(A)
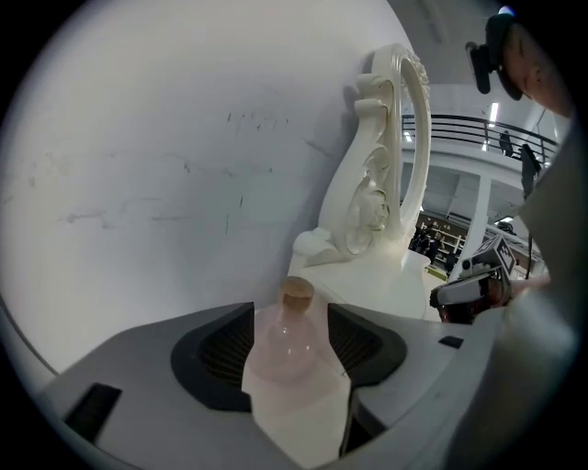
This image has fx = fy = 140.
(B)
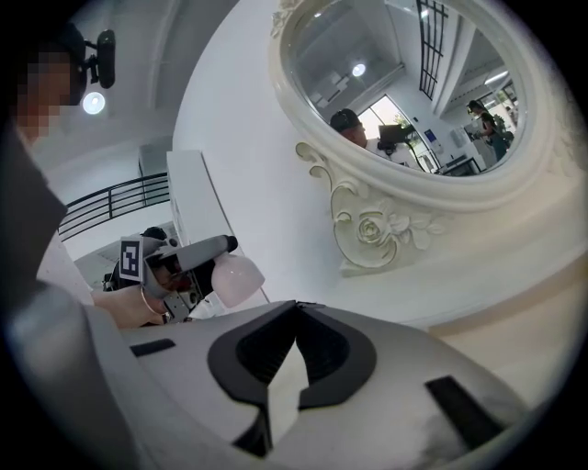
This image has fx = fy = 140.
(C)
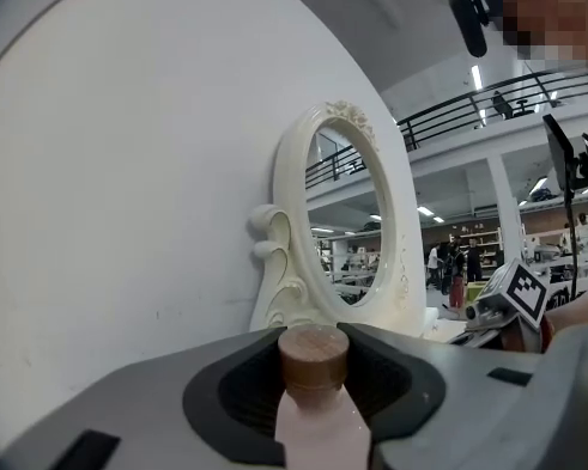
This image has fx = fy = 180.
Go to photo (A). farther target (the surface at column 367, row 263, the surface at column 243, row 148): surface at column 367, row 263
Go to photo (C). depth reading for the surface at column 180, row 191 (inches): 11
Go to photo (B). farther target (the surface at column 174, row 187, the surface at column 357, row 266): surface at column 174, row 187
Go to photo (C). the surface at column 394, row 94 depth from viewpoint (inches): 134
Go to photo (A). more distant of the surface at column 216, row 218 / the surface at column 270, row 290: surface at column 270, row 290
